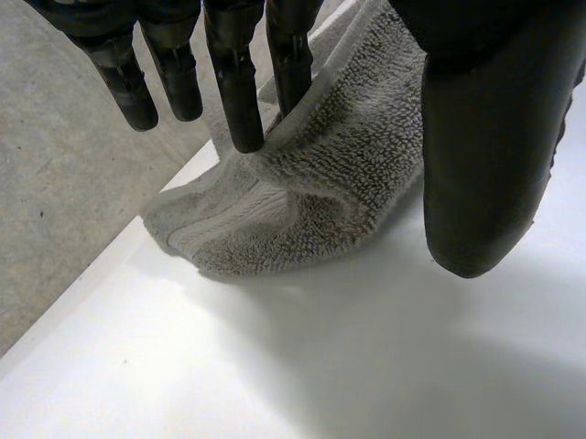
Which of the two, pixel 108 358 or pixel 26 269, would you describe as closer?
pixel 108 358

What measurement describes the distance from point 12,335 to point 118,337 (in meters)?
0.38

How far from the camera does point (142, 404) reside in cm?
19.1

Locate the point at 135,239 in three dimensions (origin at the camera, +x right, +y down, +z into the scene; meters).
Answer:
(-0.225, 0.024, 0.507)

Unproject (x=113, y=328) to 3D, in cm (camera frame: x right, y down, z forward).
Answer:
(-14.3, 8.5, 28.5)

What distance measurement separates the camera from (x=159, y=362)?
211 mm

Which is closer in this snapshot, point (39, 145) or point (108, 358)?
point (108, 358)

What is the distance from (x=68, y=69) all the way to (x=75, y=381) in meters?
0.48

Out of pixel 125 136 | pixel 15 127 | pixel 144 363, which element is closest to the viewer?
pixel 144 363

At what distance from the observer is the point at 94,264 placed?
546mm

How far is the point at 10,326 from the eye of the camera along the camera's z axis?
515 millimetres

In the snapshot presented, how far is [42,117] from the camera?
20.47 inches

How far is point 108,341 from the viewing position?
0.27 m

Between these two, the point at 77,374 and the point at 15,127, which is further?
the point at 15,127

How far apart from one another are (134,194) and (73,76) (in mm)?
196

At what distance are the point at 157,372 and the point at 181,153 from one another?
0.50 metres

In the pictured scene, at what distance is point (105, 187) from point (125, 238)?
0.10 m

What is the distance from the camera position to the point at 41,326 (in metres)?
0.49

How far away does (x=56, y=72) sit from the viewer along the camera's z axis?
1.724ft

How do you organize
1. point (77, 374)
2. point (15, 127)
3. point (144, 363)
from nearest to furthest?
1. point (144, 363)
2. point (77, 374)
3. point (15, 127)

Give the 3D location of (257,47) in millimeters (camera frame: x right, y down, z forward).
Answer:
(-72, -348, 708)

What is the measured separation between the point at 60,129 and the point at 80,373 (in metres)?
0.42

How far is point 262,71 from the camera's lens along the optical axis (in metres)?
0.72
